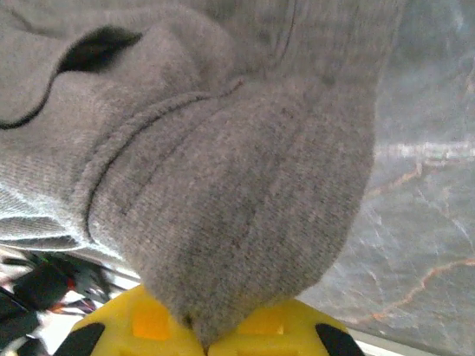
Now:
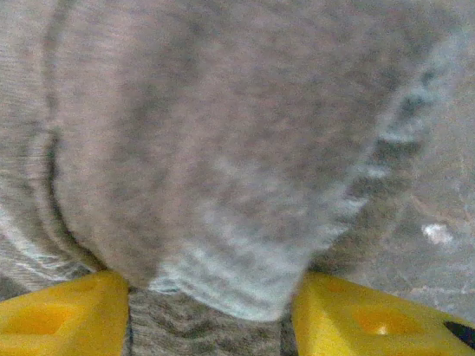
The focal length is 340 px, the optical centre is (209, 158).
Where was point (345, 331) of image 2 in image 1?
on the gripper
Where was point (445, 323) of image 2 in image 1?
on the gripper
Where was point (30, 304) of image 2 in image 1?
on the gripper
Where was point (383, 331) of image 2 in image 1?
on the gripper
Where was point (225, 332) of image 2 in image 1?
out of view
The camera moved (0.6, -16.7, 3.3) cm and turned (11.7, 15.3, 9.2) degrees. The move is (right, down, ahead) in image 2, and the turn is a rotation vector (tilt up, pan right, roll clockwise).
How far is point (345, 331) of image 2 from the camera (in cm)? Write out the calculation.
Match in image 1: it moves with the camera, so can't triangulate
Depth by eye ≈ 6.1 cm
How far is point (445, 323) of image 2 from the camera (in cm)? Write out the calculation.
Match in image 1: it moves with the camera, so can't triangulate
Depth by eye ≈ 6.3 cm
